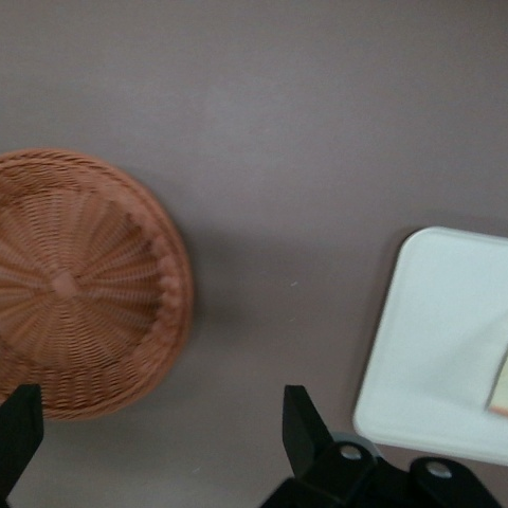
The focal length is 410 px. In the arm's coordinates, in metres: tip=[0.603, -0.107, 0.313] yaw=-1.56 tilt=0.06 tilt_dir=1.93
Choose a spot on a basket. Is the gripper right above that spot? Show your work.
Basket: at (57, 282)
Going straight down, the gripper lands at: (198, 255)
Error right in the image: about -0.160 m
Error up in the image: about -0.028 m
Image right, in the arm's axes = (cos(yaw), sin(yaw)) = (cos(-1.56), sin(-1.56)) = (0.011, -1.000)
Image up, in the arm's axes = (-sin(yaw), cos(yaw)) = (1.000, 0.011)
Move = error right * image right + error up * image up = -0.160 * (0.011, -1.000) + (-0.028) * (1.000, 0.011) = (-0.030, 0.160) m
Goal = tip + move = (0.603, -0.107) + (-0.030, 0.160) = (0.573, 0.053) m
Length of the move = sqrt((-0.030)^2 + 0.160^2) = 0.163 m
Lined up (within 0.02 m)? 0.163 >= 0.02, so no
